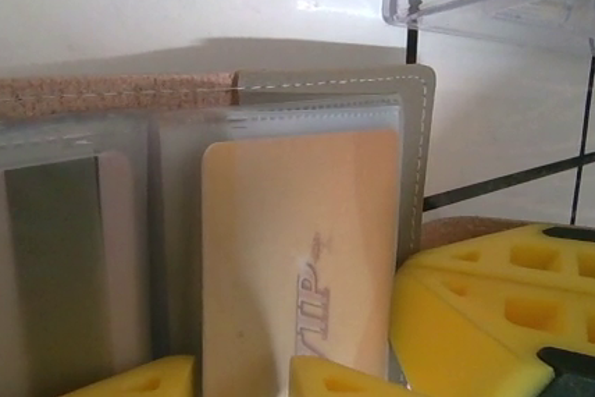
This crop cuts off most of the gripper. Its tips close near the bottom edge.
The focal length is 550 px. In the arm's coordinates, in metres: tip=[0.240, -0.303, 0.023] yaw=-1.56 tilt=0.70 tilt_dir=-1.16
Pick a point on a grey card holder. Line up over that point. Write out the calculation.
Grey card holder: at (421, 141)
Spot straight below the gripper: (243, 380)
Error right in the image ≈ 0.065 m
Error up in the image ≈ 0.034 m
Image right, in the arm's axes = (cos(yaw), sin(yaw)) = (cos(-1.56), sin(-1.56)) = (0.011, -1.000)
Image up, in the arm's axes = (-sin(yaw), cos(yaw)) = (1.000, 0.011)
Move = error right × image right + error up × image up = 0.065 × (0.011, -1.000) + 0.034 × (1.000, 0.011) = (0.035, -0.065) m
Goal = tip + move = (0.240, -0.303) + (0.035, -0.065) = (0.275, -0.368) m
Distance to move = √(0.035² + (-0.065)²) = 0.074 m
Already lined up (within 0.02 m)? 0.074 ≥ 0.02, so no
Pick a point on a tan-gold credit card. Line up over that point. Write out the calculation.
Tan-gold credit card: at (300, 220)
Spot straight below the gripper: (243, 380)
Error right in the image ≈ 0.012 m
Error up in the image ≈ 0.026 m
Image right, in the arm's axes = (cos(yaw), sin(yaw)) = (cos(-1.56), sin(-1.56)) = (0.011, -1.000)
Image up, in the arm's axes = (-sin(yaw), cos(yaw)) = (1.000, 0.011)
Move = error right × image right + error up × image up = 0.012 × (0.011, -1.000) + 0.026 × (1.000, 0.011) = (0.026, -0.012) m
Goal = tip + move = (0.240, -0.303) + (0.026, -0.012) = (0.266, -0.315) m
Distance to move = √(0.026² + (-0.012)²) = 0.029 m
Already lined up (within 0.02 m)? 0.029 ≥ 0.02, so no
